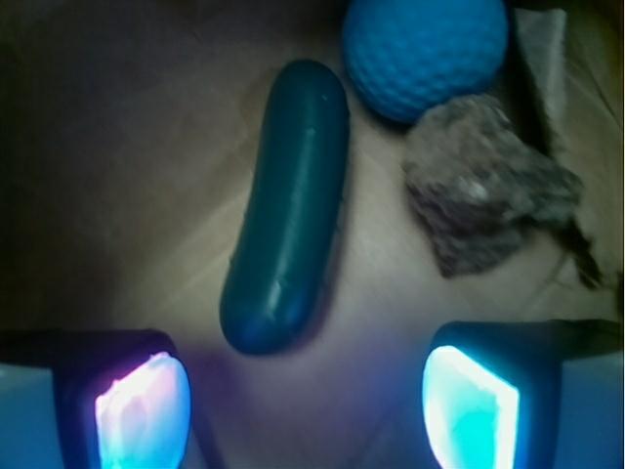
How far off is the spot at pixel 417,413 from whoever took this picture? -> around 2.9in
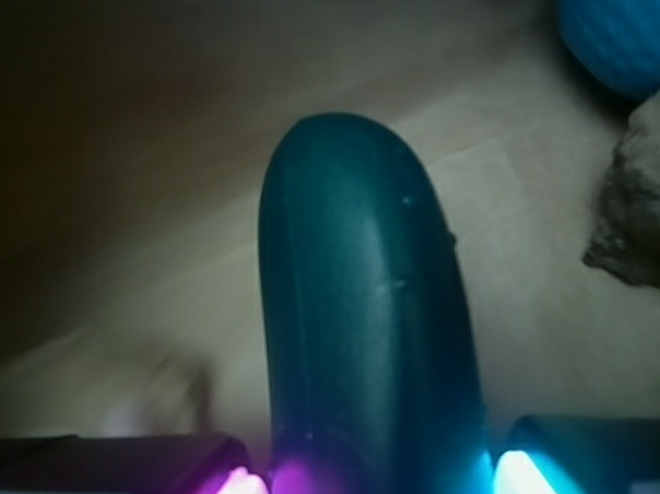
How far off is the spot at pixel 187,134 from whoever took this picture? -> around 3.9in
